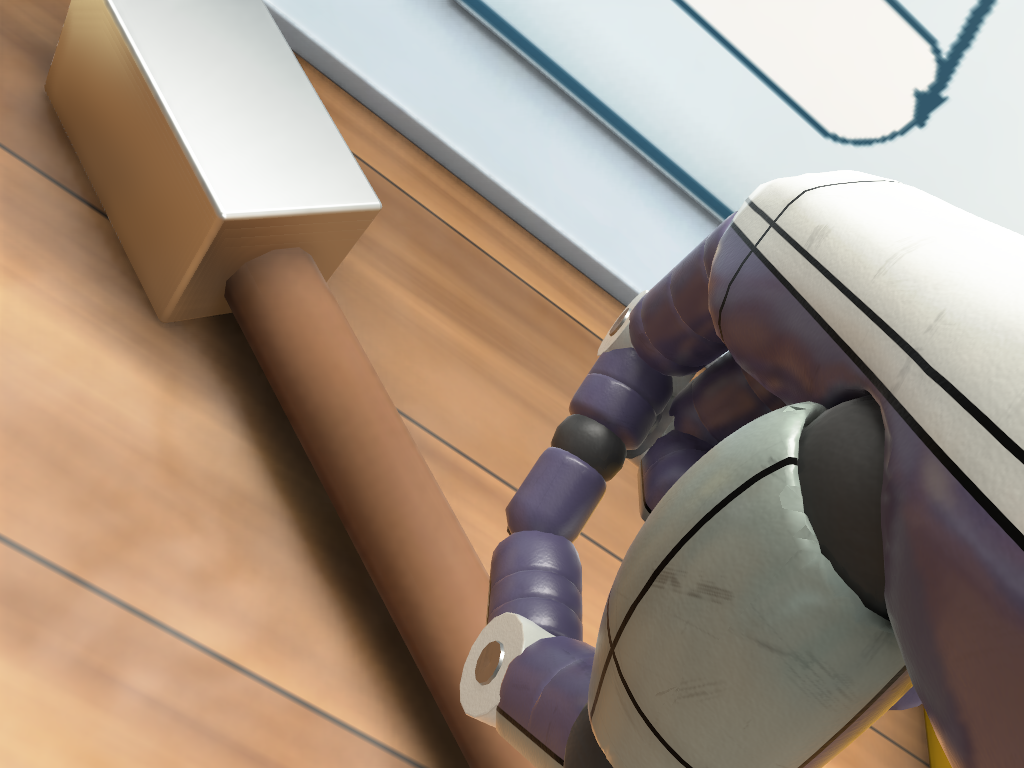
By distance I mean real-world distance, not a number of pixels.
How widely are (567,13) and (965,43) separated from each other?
17.9cm

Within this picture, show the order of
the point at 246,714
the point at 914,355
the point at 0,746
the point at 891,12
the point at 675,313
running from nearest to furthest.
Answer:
the point at 914,355, the point at 675,313, the point at 0,746, the point at 246,714, the point at 891,12

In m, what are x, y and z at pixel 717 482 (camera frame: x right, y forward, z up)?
(0.020, 0.086, -0.010)

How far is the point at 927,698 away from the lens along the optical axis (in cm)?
6.9

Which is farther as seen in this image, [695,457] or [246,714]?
[246,714]

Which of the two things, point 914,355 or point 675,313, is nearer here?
point 914,355

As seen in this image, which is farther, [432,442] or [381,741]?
[432,442]

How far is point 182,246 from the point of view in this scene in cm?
23.8

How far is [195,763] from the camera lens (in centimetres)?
20.0

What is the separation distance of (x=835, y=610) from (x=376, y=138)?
319 millimetres

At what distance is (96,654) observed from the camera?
0.657 feet

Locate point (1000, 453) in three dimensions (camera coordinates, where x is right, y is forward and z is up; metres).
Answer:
(0.035, 0.064, -0.005)

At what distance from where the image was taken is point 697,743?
8.9 cm

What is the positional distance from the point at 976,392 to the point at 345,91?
33.6 cm

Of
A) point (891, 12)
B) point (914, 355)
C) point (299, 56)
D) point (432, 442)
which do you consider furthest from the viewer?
point (891, 12)

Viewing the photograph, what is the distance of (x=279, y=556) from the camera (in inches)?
9.42

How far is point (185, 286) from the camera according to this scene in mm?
243

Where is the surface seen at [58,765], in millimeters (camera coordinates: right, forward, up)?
(-95, 185, -80)

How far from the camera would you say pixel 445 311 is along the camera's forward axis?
331 mm

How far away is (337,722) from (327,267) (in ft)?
0.44

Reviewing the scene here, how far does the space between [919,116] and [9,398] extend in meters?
0.40

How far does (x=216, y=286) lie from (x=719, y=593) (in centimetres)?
20.3

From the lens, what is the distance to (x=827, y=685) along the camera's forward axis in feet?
0.27
